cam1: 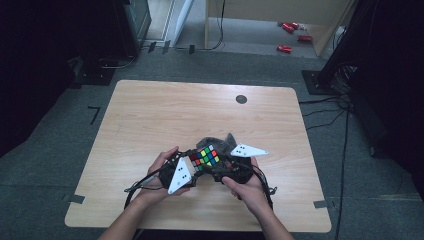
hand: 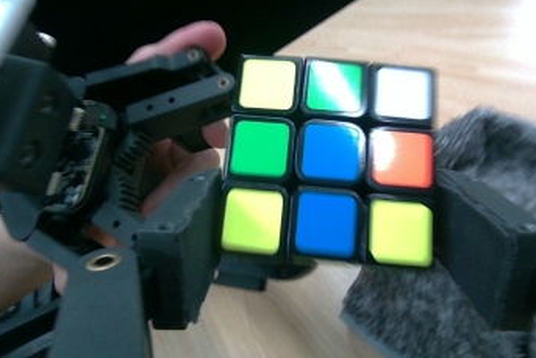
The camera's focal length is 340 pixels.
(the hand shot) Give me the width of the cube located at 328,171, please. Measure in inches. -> About 0.6 inches.
